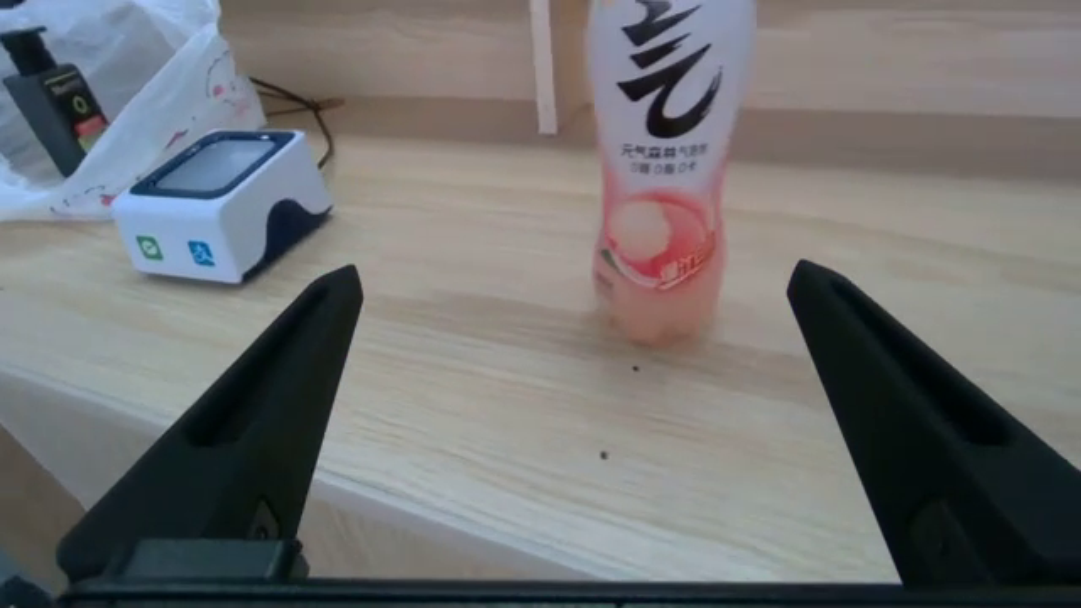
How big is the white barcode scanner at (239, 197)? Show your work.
Real size ≈ 14.4 cm
Endpoints: (135, 268), (309, 151)
Apparent size = √((309 − 135)² + (268 − 151)²) = 210 px
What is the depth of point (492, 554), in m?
0.209
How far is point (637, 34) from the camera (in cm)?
19.5
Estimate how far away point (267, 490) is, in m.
0.079
